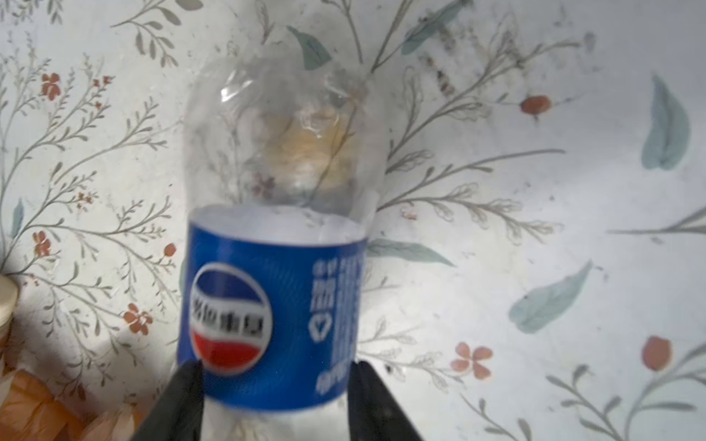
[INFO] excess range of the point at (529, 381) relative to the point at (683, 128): 3.3 cm
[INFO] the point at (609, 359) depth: 15.1 cm
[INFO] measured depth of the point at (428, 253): 15.1 cm
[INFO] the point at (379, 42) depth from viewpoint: 13.1 cm
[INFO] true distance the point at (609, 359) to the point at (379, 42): 12.7 cm
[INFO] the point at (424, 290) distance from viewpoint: 15.6 cm
